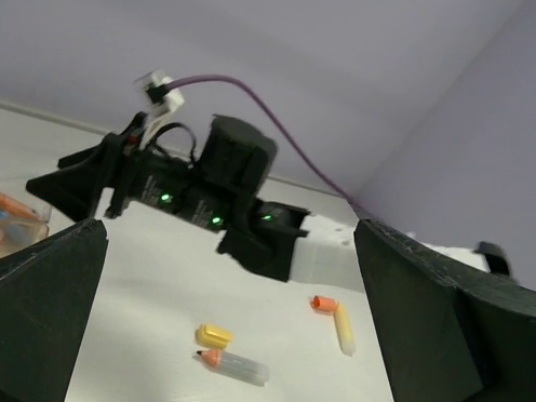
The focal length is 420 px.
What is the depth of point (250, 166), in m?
0.399
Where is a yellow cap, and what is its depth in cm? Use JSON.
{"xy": [211, 335], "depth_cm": 54.1}
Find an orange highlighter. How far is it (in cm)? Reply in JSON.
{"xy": [3, 201], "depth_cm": 50.6}
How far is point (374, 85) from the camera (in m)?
0.961
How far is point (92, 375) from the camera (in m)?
0.438
